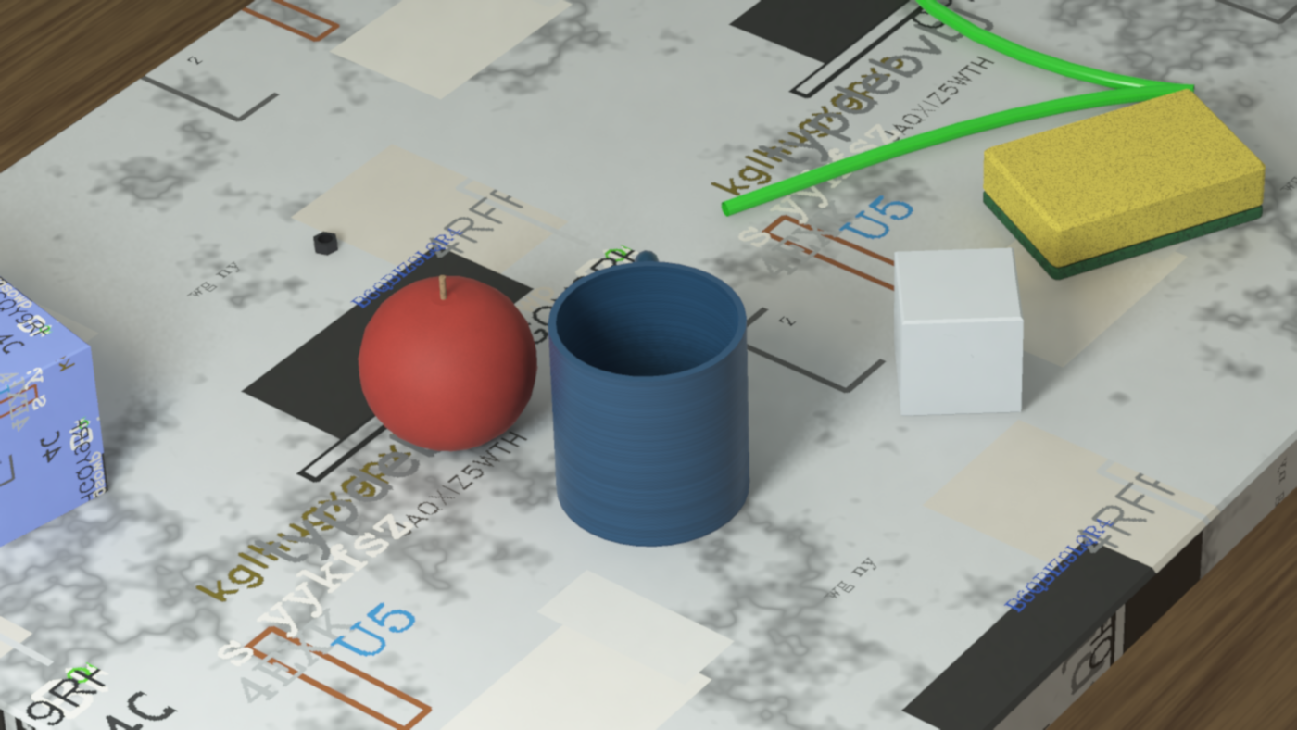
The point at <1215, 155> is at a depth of 6.6 feet.
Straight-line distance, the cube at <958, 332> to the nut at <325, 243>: 1.0 feet.
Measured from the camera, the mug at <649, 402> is 5.9 feet away.
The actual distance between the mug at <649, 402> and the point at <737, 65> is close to 1.1 feet.
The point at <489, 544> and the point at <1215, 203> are 1.2 feet apart.
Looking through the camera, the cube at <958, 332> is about 6.2 feet away.
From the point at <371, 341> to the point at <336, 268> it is 0.4 feet.
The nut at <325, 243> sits 6.6 feet from the camera.
